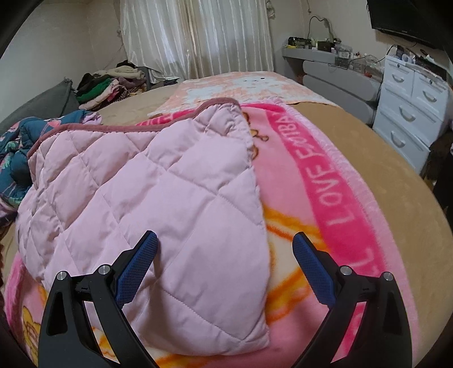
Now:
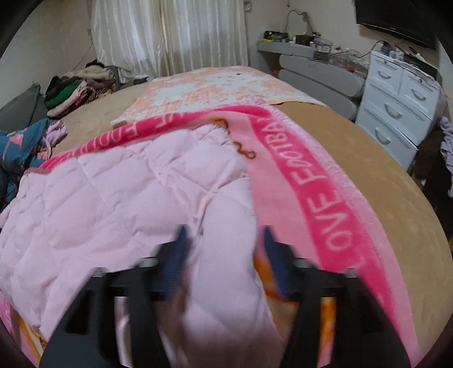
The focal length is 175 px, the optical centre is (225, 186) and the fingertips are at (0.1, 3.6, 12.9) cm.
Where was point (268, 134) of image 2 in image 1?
[281, 124]
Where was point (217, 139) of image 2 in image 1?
[238, 126]
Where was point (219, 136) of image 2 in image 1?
[239, 124]
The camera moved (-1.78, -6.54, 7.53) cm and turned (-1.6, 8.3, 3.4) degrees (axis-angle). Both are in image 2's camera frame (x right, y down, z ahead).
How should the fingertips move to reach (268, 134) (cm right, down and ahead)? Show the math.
Match in image 1: (281, 124)
Lens distortion: too large to triangulate
Depth: about 34.0 cm
Right of the camera: about 8.9 cm
Down from the camera: about -10.6 cm
From the fingertips = (right, down, depth) - fingertips = (8.9, -10.6, 34.0) - (0.1, 3.6, 12.9) = (8.8, -14.2, 21.1) cm
Would the fingertips close on that exact spot? no
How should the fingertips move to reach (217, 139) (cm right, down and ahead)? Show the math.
Match in image 1: (238, 126)
Lens distortion: too large to triangulate
Depth: about 20.1 cm
Right of the camera = (x - centre x) * depth / focal length = (217 - 225) * 20.1 / 175 = -0.9 cm
Down from the camera = (y - centre y) * depth / focal length = (139 - 186) * 20.1 / 175 = -5.4 cm
From the fingertips = (right, down, depth) - fingertips = (-0.9, -5.4, 20.1) - (0.1, 3.6, 12.9) = (-1.0, -9.0, 7.2) cm
Would the fingertips close on that exact spot? no
